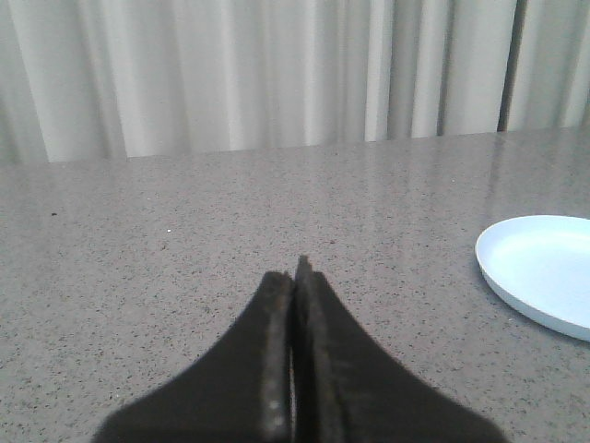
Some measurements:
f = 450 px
> What's the depth to the plate at [544, 268]?
(a) 10.8 in
(b) 7.1 in
(c) 25.4 in
(d) 16.6 in
(d) 16.6 in
> the depth at the spot at pixel [516, 122]?
(a) 5.1 in
(b) 32.6 in
(c) 9.5 in
(d) 17.6 in
(b) 32.6 in
> State how much farther from the camera the spot at pixel [358, 77] is than the spot at pixel [511, 284].
(a) 35.5 in
(b) 14.5 in
(c) 22.7 in
(d) 9.2 in
(b) 14.5 in
> In this image, is the spot at pixel [445, 111] over 78 in away from the camera?
(a) No
(b) Yes
(a) No
> Work out how far the spot at pixel [123, 391] is from the camera's viewpoint.
(a) 12.3 in
(b) 23.0 in
(a) 12.3 in
> Looking at this photo, is the spot at pixel [81, 55] or the spot at pixel [515, 216] farther from where the picture was taken?
(a) the spot at pixel [515, 216]
(b) the spot at pixel [81, 55]
(b) the spot at pixel [81, 55]
